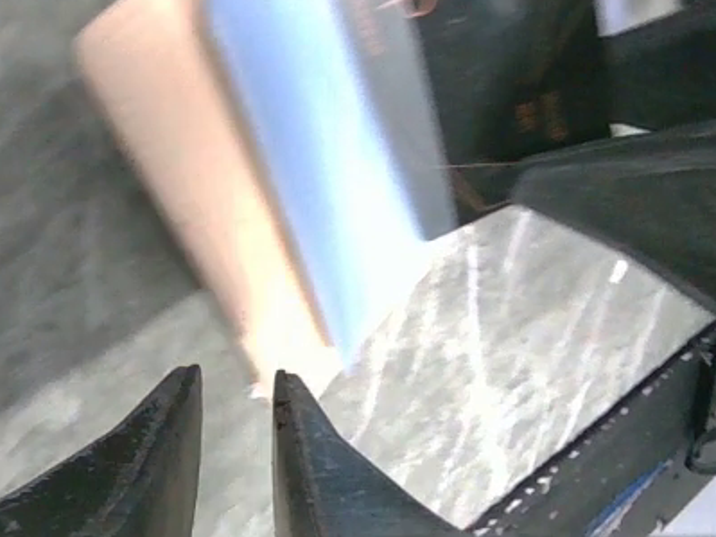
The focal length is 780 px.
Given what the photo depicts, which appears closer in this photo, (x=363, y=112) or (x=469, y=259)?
(x=363, y=112)

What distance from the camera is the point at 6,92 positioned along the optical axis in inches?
5.02

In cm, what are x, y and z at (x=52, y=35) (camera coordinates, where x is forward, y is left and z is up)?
(13.0, 5.3, 4.1)

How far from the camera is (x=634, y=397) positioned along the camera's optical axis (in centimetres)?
37.8

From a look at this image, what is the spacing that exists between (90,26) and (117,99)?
13mm

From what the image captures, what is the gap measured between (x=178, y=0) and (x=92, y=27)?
1.6cm

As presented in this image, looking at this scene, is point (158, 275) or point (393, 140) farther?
point (393, 140)

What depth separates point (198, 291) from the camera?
171 millimetres

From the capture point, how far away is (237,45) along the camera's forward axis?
0.14m

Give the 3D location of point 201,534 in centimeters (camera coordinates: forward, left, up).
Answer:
(19.6, 4.1, -6.9)

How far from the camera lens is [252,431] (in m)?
0.20

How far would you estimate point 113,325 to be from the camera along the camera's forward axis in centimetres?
15.7

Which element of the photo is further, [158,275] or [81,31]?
[158,275]

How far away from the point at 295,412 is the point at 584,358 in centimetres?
23.1

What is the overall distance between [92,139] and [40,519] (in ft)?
0.28

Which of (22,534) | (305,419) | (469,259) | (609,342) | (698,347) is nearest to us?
(22,534)

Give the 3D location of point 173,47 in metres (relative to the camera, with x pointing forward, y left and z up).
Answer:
(0.138, 0.034, 0.040)

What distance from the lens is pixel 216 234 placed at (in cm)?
15.1

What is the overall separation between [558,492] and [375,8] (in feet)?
0.83

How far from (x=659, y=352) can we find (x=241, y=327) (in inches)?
10.65

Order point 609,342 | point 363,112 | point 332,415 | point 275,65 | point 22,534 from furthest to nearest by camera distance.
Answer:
point 609,342 > point 332,415 > point 363,112 > point 275,65 > point 22,534

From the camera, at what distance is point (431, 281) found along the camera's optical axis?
23.3 cm

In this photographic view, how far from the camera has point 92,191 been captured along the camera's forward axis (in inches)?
5.69
